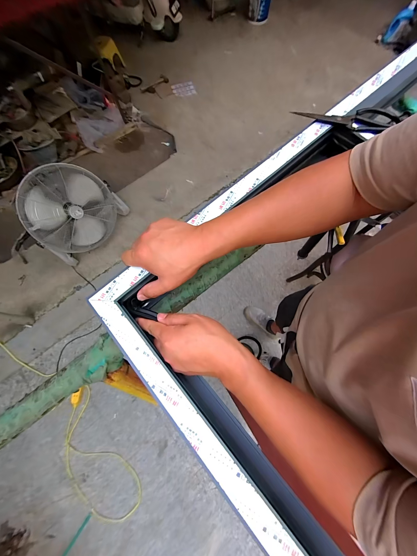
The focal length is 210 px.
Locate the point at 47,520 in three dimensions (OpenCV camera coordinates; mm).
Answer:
(-908, 1371, 1175)

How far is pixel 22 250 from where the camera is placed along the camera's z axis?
1.686 m

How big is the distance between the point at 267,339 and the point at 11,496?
1.791 m

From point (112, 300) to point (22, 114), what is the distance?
2480 mm

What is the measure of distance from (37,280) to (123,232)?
778mm

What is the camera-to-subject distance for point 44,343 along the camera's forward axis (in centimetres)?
149.7

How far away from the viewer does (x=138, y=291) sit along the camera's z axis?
0.362 m

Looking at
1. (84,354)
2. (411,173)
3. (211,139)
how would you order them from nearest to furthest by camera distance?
(411,173) < (84,354) < (211,139)

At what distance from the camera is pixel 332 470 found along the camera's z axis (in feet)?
0.770

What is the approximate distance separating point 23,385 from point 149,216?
1.527 m

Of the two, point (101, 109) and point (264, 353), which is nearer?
point (264, 353)

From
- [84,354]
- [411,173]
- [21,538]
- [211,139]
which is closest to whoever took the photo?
[411,173]

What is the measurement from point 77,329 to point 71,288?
310 mm

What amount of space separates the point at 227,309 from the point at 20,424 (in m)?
1.261

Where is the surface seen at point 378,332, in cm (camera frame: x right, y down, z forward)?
(18.9, 6.0, 23.1)

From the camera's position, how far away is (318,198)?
0.294 meters

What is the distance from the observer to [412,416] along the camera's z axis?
6.83 inches

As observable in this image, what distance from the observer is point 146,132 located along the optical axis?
2.129 meters

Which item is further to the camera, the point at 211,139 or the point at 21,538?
the point at 211,139

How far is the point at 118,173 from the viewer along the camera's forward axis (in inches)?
80.52

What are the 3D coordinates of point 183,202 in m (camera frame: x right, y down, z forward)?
(-0.213, -0.632, 1.752)

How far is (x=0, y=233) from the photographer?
166.3cm
